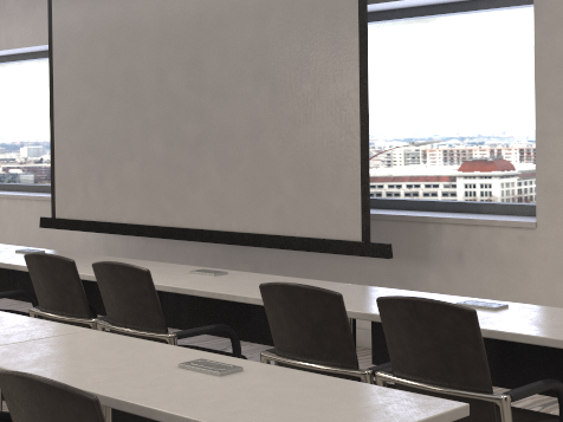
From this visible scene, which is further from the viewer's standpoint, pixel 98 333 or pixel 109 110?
pixel 109 110

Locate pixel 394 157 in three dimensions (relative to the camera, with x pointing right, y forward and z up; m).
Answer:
(0.80, 7.61, 0.38)

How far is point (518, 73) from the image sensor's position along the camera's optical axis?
693 cm

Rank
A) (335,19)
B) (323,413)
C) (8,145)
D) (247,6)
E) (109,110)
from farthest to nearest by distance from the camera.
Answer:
1. (8,145)
2. (109,110)
3. (247,6)
4. (335,19)
5. (323,413)

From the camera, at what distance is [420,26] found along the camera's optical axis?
7.39 m

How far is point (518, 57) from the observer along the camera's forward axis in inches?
273

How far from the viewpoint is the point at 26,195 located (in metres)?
9.90

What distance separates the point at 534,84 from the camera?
6.87 meters

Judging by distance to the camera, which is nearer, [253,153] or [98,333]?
[98,333]

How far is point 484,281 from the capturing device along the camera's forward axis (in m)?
6.72

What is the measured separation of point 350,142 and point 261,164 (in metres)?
0.75

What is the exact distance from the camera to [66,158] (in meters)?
8.44

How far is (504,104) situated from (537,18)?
0.80 meters

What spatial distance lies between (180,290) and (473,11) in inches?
132

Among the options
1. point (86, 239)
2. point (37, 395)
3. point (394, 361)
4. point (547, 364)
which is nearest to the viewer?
point (37, 395)

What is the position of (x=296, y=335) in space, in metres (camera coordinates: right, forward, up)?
(0.05, 3.86, -0.45)

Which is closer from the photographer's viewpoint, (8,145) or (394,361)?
(394,361)

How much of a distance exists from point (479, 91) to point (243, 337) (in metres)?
2.78

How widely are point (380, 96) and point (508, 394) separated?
449cm

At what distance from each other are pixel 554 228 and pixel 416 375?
3.07 meters

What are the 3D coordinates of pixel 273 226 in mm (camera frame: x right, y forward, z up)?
(-55, 6995, -100)

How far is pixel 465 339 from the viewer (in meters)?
3.39

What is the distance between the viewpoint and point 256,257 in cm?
799
